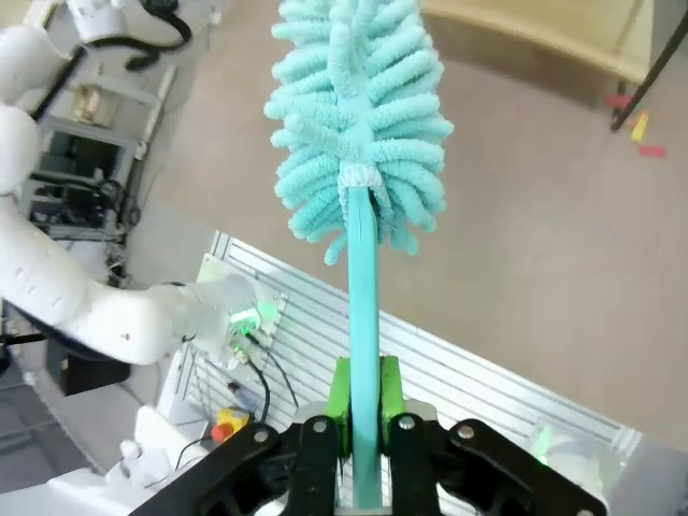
### Tell me how far into the scene the teal duster located at (360, 129) sits, measured from the camera. I need it in centimeters. Roughly is fine. Answer in a sentence.
The teal duster located at (360, 129) is at a depth of 12 centimetres.

### Determine the distance from the teal duster located at (360, 129) to point (105, 307). I need it in centimeters. Roughly is fine. Answer in a sentence.
The teal duster located at (360, 129) and point (105, 307) sit about 53 centimetres from each other.

### How far back from the lens is point (382, 17) (centimeters)? Roughly is fine. Tell me briefly.
Measured from the camera, point (382, 17) is 12 centimetres away.

### How far back from the lens is point (614, 256) (centimeters)? Roughly is fine. Answer in a sentence.
As far as I can tell, point (614, 256) is 46 centimetres from the camera.

### camera to point (460, 225) distance pls
I need it in centimeters. Roughly is fine. Tell me briefly.
The picture puts point (460, 225) at a depth of 55 centimetres.

### At what distance from the camera does point (255, 205) appear (centimeters)? Roughly is fine. Tell me briefly.
Point (255, 205) is at a depth of 69 centimetres.

### what is distance of point (267, 258) to the camera
I need it in centimeters. Roughly is fine. Tell me briefly.
The z-distance from the camera to point (267, 258) is 85 centimetres.

